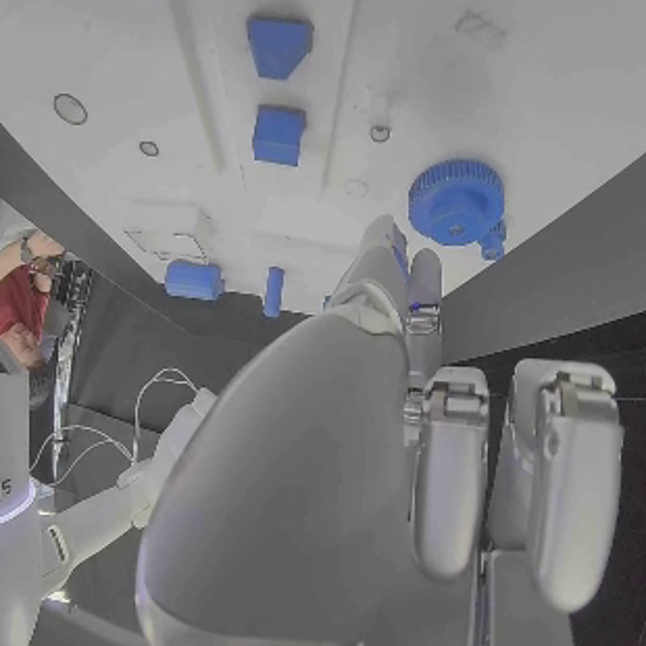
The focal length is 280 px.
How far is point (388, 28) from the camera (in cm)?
8.3
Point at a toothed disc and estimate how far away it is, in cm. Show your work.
Location: (455, 203)
Endpoints: (456, 161), (456, 244)
Apparent span = 244 - 161 = 83 px
True span ≈ 4.5 cm
Depth = focal length × true span / apparent span = 280 × 4.5 / 83 = 15.2 cm
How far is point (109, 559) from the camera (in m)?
0.970
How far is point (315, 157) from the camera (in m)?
0.142
